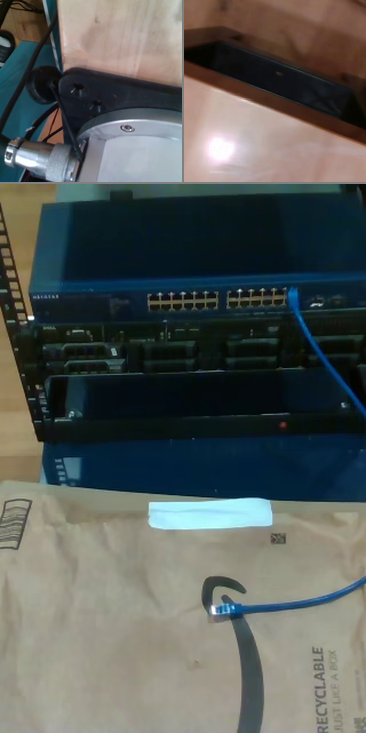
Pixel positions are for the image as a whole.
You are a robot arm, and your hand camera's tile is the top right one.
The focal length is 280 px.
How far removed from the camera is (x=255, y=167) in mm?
275

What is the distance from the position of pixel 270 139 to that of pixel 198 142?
71mm

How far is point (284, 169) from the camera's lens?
0.892 ft

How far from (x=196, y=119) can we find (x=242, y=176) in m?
0.07

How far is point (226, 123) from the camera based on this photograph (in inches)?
10.55

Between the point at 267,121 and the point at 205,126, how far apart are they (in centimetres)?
6.0

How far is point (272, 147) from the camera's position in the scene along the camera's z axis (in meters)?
0.27

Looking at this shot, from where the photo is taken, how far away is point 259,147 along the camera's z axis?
0.885 ft

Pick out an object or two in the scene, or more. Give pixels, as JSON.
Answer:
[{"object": "dark blue box", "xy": [273, 77]}]

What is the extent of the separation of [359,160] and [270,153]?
8.2cm

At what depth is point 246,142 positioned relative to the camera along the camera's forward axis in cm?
27.0

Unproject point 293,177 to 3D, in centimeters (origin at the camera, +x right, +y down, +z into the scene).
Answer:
(1.8, 8.3, 27.3)

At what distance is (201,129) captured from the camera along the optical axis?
0.27 metres

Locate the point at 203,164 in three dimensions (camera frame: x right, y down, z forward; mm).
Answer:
(-71, 73, 280)

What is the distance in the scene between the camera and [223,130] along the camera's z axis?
0.27 metres
